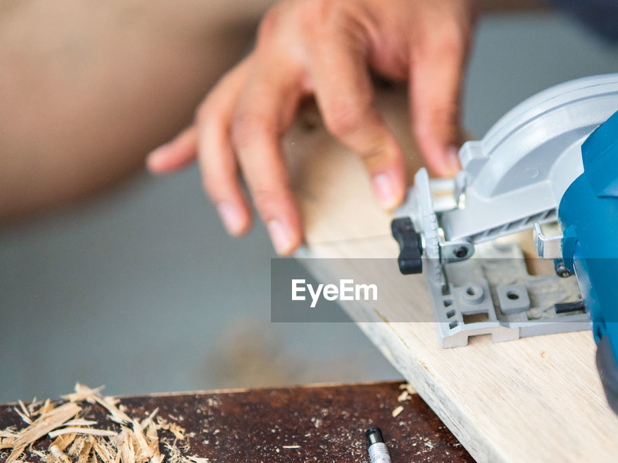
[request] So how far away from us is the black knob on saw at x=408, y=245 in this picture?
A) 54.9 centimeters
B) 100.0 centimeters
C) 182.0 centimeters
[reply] A
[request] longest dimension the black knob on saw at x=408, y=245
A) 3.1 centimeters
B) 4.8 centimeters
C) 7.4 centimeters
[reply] A
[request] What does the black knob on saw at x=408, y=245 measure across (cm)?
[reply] 1.3 centimeters
